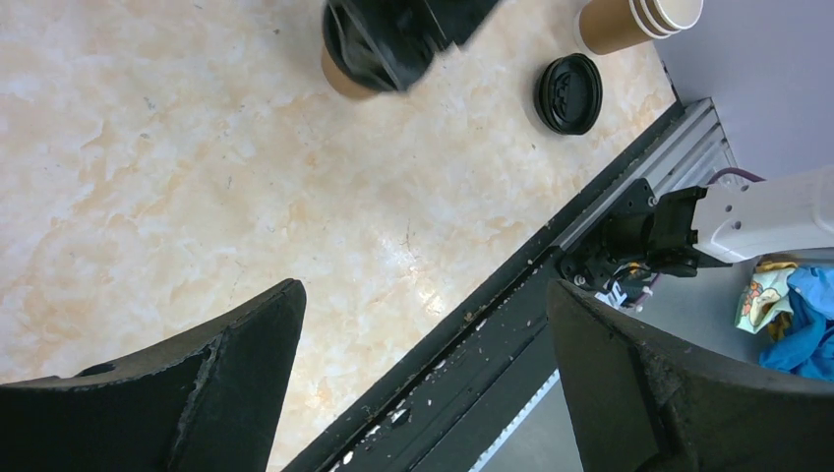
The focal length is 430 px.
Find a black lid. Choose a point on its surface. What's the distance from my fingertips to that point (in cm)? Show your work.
Where the fingertips would meet: at (424, 291), depth ≈ 14.9 cm
Black lid: at (568, 86), depth ≈ 50.7 cm
Forward = object depth - fingertip depth = 50.7 - 14.9 = 35.8 cm
Right of the fingertips ≈ 17.3 cm
Down from the fingertips ≈ -19.9 cm
Distance = sqrt(forward^2 + right^2 + down^2) = sqrt(35.8^2 + 17.3^2 + (-19.9)^2) = 44.5 cm
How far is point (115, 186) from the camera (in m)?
0.32
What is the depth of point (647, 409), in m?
0.08
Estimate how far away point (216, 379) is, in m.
0.09
